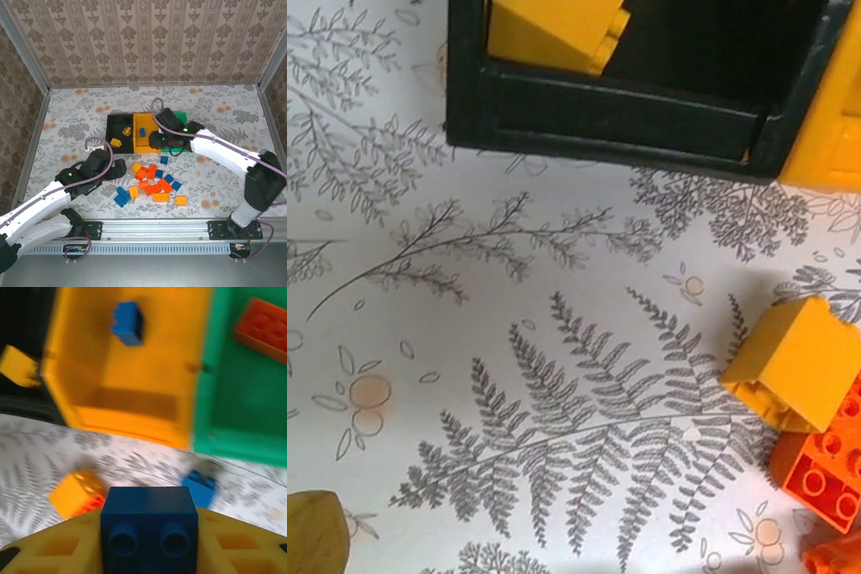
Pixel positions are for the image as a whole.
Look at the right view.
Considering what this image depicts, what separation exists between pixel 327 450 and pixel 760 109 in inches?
7.28

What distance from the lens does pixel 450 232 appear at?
8.25 inches

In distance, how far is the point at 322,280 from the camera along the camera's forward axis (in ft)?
0.648

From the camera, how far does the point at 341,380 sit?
192mm

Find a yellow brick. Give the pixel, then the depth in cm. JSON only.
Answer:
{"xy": [799, 361], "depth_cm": 19.2}

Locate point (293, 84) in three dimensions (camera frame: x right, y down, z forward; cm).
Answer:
(-9.9, -7.2, 20.9)

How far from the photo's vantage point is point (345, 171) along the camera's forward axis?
20.7 cm

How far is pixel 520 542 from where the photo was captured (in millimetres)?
192

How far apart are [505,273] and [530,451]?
6.5 cm

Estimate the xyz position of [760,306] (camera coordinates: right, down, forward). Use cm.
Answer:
(7.7, 0.8, 22.9)

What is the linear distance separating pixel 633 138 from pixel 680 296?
6.5 centimetres

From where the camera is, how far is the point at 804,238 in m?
0.239

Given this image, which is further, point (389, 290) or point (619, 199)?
point (619, 199)

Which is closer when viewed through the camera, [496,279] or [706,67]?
[496,279]

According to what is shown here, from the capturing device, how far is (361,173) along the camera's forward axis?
0.208m

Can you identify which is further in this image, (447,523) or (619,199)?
(619,199)

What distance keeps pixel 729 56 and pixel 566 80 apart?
0.295 feet

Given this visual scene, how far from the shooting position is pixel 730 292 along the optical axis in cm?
22.7
